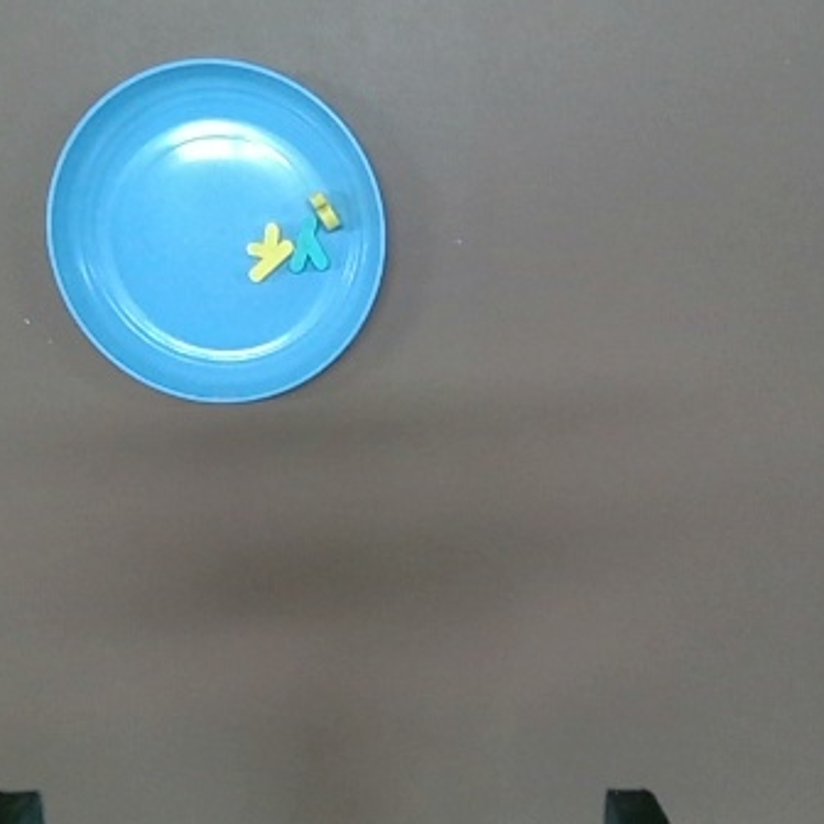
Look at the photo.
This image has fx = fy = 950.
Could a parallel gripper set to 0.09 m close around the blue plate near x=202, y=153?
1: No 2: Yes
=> 1: No
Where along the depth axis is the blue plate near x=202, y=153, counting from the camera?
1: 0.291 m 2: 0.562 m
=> 2: 0.562 m
